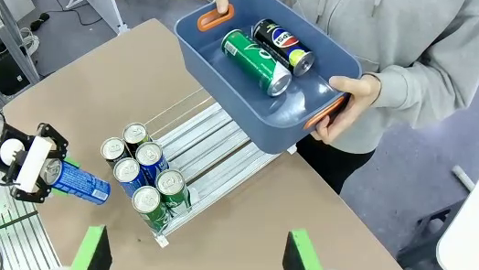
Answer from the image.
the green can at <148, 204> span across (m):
0.047
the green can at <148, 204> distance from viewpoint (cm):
57.8
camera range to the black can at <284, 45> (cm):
53.3
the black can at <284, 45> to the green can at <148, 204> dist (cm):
36.7
